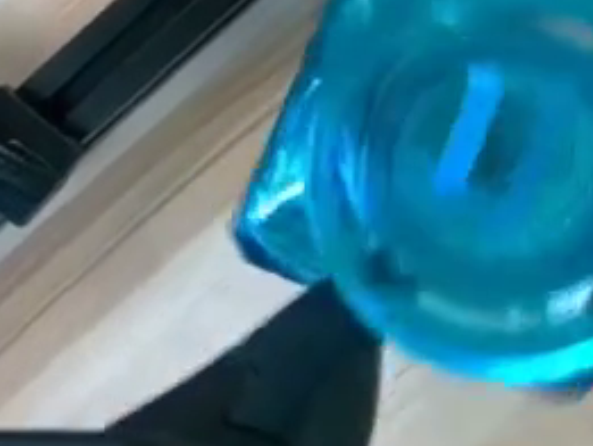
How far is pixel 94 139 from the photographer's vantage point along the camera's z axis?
0.701 ft

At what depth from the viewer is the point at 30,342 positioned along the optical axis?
23.2 centimetres

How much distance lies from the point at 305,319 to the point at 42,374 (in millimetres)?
171

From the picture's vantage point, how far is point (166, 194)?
218 millimetres

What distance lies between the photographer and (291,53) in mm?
205

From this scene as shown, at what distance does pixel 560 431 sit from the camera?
21.9 cm

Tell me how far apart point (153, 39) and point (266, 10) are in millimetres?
32

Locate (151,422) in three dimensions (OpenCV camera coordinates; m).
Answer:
(-0.011, 0.016, 0.065)

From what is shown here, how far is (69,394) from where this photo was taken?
0.234m

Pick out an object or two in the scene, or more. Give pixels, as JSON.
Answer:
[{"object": "teal vase", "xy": [487, 178]}]

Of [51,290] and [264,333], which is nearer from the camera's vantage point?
[264,333]

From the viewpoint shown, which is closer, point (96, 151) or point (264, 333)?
point (264, 333)

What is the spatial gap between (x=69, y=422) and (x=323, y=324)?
17.5 cm

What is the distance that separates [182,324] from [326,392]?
0.160 meters

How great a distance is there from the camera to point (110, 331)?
229mm

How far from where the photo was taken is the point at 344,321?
8.3cm

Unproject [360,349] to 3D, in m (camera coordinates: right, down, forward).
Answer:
(0.007, 0.014, 0.084)
